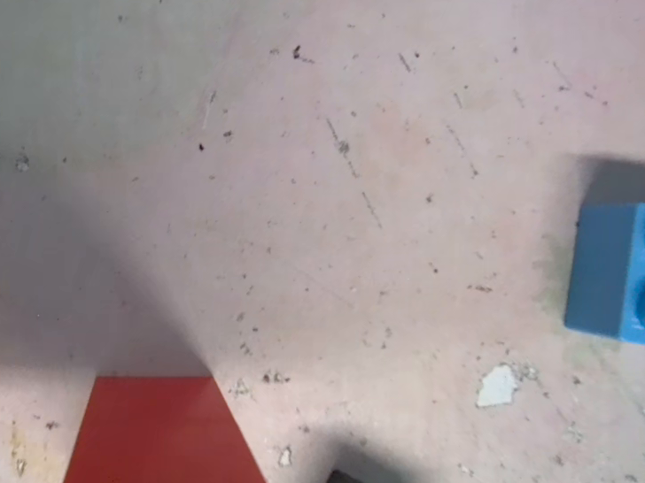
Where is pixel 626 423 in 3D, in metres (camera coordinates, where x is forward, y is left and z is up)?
(0.190, -0.078, -0.046)

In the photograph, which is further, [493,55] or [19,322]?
[493,55]

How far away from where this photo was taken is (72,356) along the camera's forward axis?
0.475ft

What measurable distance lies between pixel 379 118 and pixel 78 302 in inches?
3.59

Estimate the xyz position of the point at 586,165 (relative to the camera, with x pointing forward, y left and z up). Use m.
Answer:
(0.184, -0.067, 0.019)

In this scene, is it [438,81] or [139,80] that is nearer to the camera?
[139,80]

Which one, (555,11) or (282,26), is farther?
(555,11)

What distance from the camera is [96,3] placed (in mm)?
144

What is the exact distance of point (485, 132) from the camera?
175 mm

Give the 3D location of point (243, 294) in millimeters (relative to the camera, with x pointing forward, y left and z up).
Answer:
(157, 22, -13)

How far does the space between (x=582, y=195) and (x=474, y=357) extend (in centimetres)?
5.0

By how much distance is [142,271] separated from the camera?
14.9 cm

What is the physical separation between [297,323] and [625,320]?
0.076 m

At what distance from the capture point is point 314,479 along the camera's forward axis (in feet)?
0.540

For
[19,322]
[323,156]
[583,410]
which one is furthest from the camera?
[583,410]

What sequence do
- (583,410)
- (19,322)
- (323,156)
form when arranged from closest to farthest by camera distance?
(19,322) → (323,156) → (583,410)

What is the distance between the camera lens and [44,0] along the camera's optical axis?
5.50 inches

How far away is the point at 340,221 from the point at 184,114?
49 millimetres

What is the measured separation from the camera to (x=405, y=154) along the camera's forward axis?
16.9 cm

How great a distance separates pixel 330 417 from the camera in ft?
0.543

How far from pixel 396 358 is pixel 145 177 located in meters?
0.080

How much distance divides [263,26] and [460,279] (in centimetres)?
8.2

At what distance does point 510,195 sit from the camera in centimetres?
17.8
